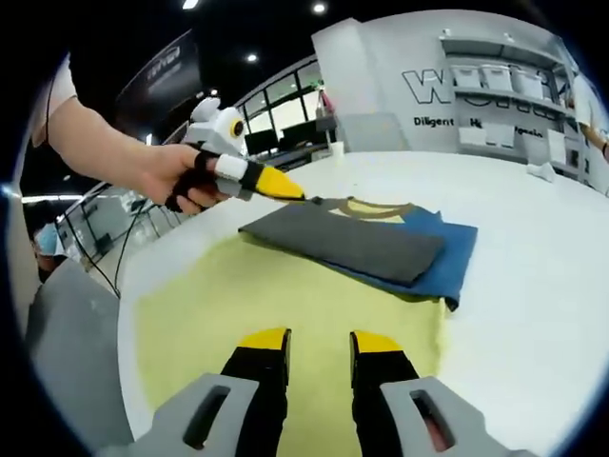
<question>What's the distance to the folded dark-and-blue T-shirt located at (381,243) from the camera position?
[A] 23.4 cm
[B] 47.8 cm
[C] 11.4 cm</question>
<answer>A</answer>
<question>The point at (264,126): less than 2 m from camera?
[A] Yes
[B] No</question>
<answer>B</answer>
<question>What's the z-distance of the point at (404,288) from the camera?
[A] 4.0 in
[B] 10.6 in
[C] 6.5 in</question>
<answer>C</answer>
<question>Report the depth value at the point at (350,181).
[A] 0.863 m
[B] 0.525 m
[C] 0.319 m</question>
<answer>B</answer>
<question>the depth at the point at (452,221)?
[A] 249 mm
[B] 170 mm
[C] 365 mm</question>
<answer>A</answer>
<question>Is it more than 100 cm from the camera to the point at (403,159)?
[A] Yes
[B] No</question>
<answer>B</answer>
